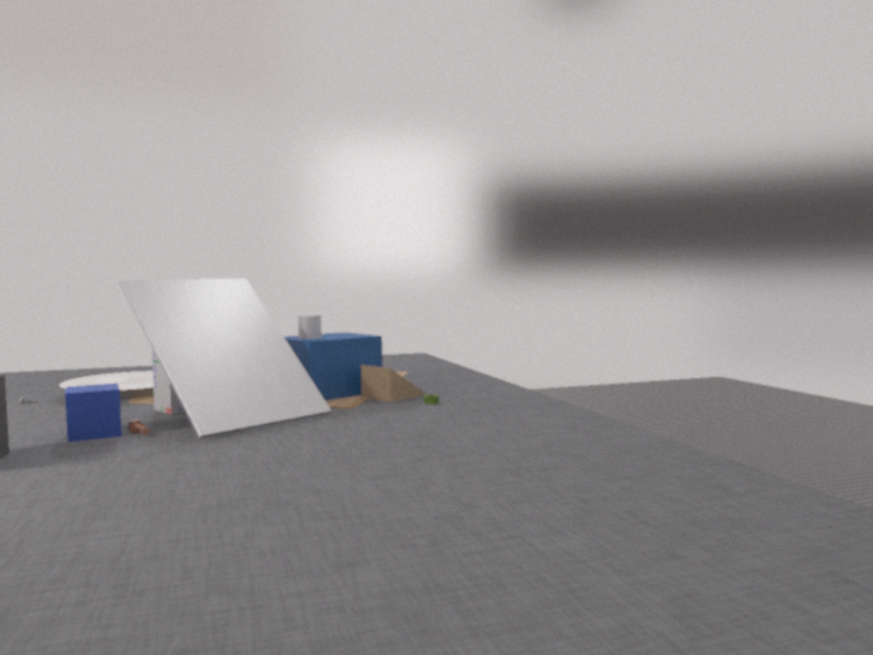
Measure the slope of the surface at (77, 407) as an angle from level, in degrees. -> about 90 degrees
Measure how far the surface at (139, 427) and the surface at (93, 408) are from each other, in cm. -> about 4 centimeters
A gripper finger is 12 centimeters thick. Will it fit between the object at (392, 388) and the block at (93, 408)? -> yes
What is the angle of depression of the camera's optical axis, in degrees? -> about 4 degrees
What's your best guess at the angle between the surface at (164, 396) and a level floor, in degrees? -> about 90 degrees
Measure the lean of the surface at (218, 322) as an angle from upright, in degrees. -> about 49 degrees
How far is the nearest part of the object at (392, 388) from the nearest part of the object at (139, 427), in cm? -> about 25 centimeters
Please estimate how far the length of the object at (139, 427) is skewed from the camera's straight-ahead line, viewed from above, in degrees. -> about 43 degrees
